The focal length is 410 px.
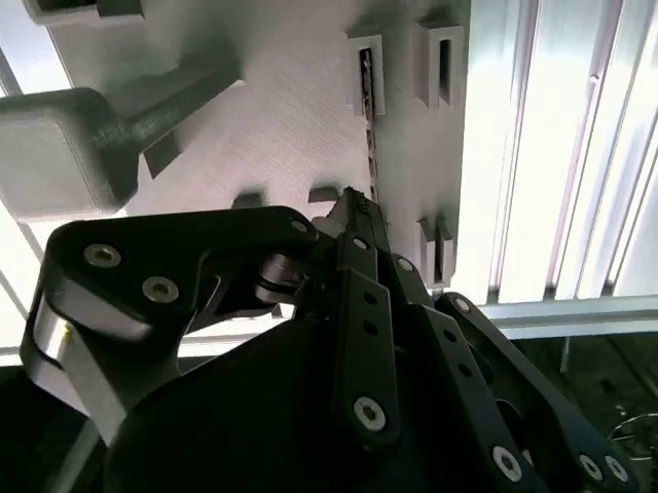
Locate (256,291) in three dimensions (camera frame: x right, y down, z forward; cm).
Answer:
(-1.9, 1.3, 11.1)

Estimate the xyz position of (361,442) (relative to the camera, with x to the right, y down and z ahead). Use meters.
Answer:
(0.005, 0.030, 0.061)

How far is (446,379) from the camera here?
8.2cm

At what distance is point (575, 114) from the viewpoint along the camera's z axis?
0.220 metres

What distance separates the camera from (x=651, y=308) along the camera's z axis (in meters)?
0.289

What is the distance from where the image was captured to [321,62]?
20.6 cm

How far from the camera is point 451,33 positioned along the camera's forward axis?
17.6 centimetres

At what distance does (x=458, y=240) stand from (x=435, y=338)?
0.183 m

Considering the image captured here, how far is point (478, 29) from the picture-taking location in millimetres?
200

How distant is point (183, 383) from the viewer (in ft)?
0.213

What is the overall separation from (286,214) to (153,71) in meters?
0.146

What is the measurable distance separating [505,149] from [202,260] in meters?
0.201

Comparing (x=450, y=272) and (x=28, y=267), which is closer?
(x=450, y=272)

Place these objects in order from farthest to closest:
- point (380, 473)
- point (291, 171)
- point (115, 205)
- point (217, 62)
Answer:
point (291, 171), point (217, 62), point (115, 205), point (380, 473)

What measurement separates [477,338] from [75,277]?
9.9 cm

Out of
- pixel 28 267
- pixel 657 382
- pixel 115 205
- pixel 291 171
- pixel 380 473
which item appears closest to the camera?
pixel 380 473

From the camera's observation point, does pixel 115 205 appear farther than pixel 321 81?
No

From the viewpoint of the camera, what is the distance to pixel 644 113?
21.8cm

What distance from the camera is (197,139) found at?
0.229 meters

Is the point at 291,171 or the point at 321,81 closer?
the point at 321,81

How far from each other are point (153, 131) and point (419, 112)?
0.478 feet

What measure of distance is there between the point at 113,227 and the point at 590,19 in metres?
0.231

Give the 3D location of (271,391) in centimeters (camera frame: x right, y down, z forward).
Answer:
(-1.0, 2.6, 7.1)
